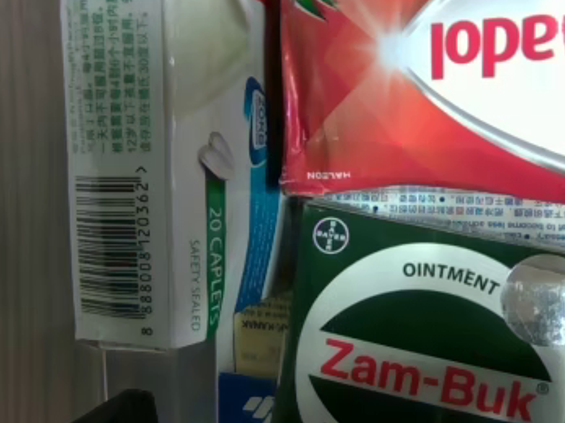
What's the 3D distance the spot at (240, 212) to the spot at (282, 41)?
1.3 inches.
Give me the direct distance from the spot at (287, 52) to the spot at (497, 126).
1.6 inches.
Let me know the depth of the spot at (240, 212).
4.3 inches.
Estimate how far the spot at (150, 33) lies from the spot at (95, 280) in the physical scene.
1.8 inches.
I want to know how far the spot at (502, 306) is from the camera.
3.8 inches.
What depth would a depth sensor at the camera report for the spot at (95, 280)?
4.0 inches.
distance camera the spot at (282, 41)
3.9 inches.
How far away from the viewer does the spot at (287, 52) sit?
3.9 inches.
